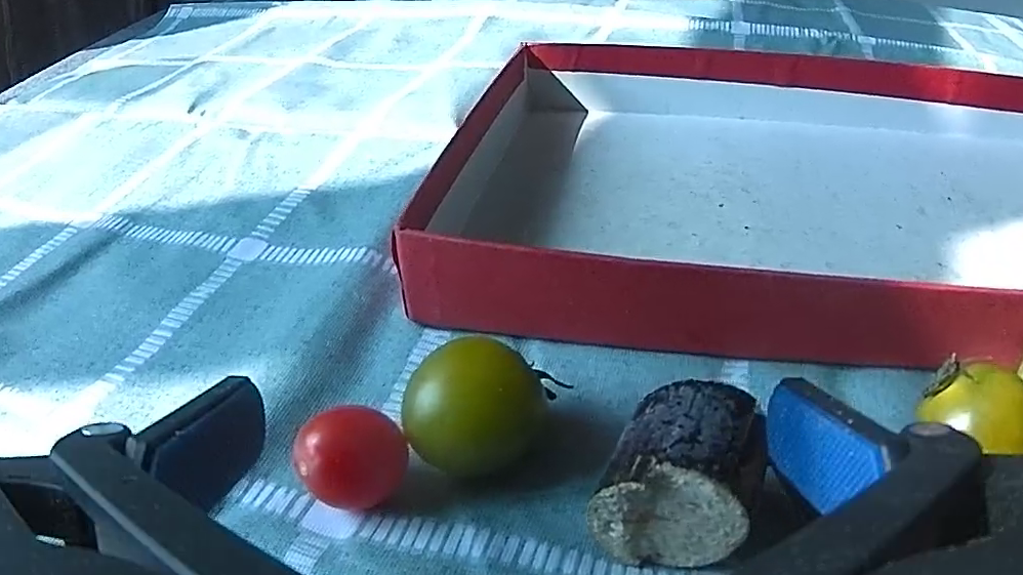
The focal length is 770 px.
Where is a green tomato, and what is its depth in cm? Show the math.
Location: (473, 406)
Opposite edges: (439, 468), (507, 346)
Size in pixels = √((507 − 439)² + (468 − 346)²) = 140 px
True size ≈ 3.4 cm
Depth = focal length × true size ÷ size in pixels = 770 × 3.4 ÷ 140 = 18.7 cm
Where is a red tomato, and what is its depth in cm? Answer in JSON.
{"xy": [346, 452], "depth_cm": 16.4}
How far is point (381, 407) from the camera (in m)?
0.206
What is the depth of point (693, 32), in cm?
50.7
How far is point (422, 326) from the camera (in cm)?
23.8
